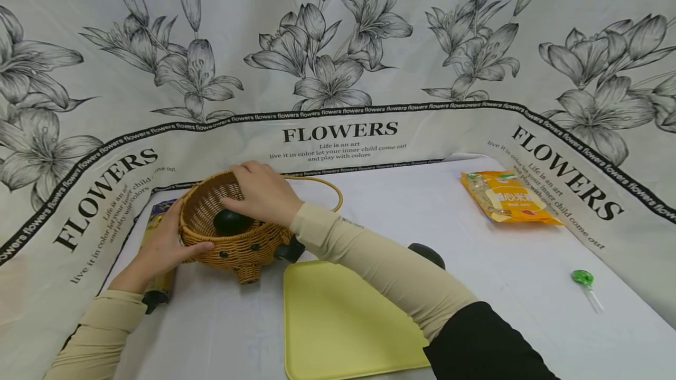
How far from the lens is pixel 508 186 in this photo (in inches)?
24.44

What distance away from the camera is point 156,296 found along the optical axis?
431 millimetres

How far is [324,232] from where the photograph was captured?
1.021 ft

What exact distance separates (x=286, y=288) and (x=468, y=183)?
53.7 cm

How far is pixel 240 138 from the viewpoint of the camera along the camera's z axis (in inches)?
25.33

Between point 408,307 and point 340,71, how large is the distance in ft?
1.687

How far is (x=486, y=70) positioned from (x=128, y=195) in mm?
889

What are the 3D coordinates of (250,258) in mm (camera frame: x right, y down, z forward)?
(-135, 134, 448)

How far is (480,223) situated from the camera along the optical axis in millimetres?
592

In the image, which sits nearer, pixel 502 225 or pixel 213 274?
pixel 213 274

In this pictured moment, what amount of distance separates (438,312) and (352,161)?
0.532m

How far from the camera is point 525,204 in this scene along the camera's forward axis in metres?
0.585

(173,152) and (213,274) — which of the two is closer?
(213,274)

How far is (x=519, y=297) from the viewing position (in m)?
0.461

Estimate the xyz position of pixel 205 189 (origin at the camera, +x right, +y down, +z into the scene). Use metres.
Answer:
(-0.266, -0.001, 0.552)

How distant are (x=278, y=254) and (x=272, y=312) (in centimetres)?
18.0

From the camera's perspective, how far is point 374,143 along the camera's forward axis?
0.705 meters

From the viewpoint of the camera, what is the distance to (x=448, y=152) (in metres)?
0.755

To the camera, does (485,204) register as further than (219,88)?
Yes

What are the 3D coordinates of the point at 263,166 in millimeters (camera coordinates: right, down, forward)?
(-101, -41, 399)

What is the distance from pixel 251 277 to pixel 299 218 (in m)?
0.207
